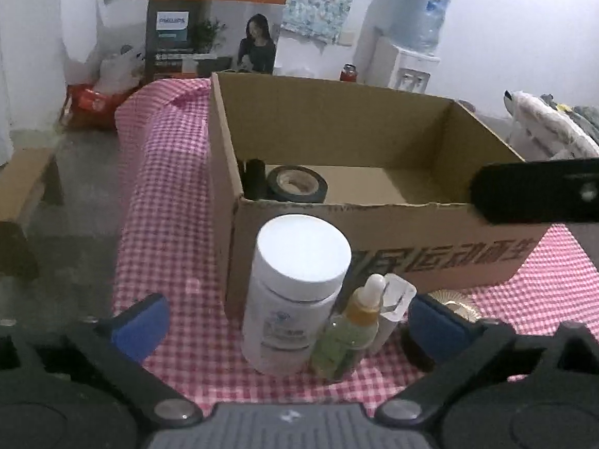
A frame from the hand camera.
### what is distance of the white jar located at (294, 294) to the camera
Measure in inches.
7.6 in

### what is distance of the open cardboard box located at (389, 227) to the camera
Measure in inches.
9.9 in

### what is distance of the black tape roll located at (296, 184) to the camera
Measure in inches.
16.6 in

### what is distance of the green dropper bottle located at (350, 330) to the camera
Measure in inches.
8.7 in

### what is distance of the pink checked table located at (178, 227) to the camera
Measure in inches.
13.6 in

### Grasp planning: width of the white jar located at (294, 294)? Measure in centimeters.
4.8 cm

